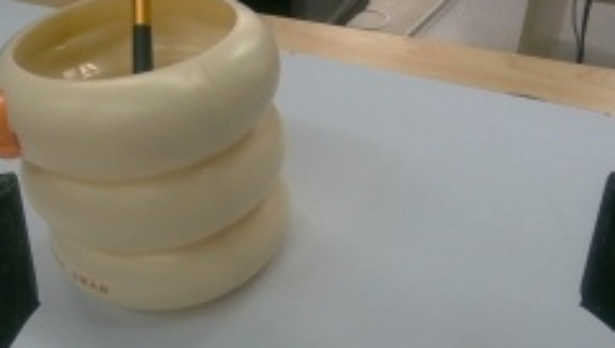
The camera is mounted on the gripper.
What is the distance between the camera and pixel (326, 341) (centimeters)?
20.4 cm
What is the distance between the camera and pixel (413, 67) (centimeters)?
42.8 cm
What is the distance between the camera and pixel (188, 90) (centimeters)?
16.8 cm
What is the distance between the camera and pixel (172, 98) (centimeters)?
16.6 cm
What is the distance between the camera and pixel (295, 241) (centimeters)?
25.0 cm
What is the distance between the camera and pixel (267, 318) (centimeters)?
21.4 cm
